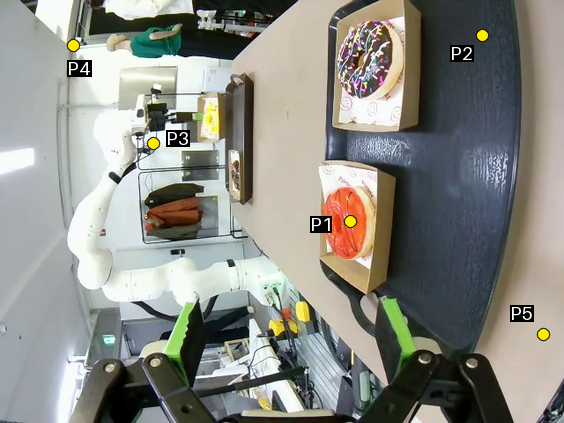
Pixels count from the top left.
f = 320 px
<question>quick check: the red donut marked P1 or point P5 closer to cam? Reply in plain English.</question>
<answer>For the red donut marked P1 versus point P5, closer to the camera is point P5.</answer>
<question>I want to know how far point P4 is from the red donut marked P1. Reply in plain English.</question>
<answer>The vector from point P4 to the red donut marked P1 has a length of 4.33 metres.</answer>
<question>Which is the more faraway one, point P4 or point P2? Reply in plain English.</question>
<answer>Of the two, point P4 and point P2, the farther is point P4.</answer>
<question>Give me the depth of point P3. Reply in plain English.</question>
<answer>In camera coordinates, point P3 has a depth of 3.78 metres.</answer>
